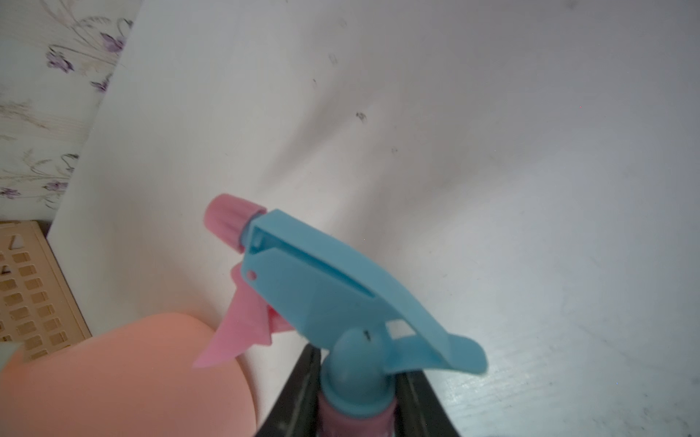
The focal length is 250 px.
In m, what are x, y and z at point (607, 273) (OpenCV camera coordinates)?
(0.120, 0.025, 0.115)

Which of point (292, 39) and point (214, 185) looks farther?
point (214, 185)

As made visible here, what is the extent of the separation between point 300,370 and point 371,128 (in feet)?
0.40

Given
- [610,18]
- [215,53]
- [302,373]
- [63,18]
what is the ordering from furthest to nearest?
[63,18], [215,53], [610,18], [302,373]

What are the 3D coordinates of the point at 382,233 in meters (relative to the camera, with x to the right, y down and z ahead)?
(0.020, 0.010, 0.157)

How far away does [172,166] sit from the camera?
0.767 ft

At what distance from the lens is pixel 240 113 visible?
191 millimetres

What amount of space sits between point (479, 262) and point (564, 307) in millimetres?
43

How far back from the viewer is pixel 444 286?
0.15m

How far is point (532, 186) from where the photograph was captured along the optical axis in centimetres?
12.2

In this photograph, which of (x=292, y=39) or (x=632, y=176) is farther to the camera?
(x=292, y=39)

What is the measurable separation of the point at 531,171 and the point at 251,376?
0.27 m

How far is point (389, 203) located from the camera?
0.15 meters

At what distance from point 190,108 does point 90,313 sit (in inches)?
13.70

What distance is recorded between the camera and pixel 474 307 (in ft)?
0.46

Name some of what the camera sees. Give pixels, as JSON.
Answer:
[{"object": "tilted bottle", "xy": [329, 287]}]

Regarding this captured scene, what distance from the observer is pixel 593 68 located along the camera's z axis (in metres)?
0.11

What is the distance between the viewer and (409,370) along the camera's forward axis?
2.89 inches
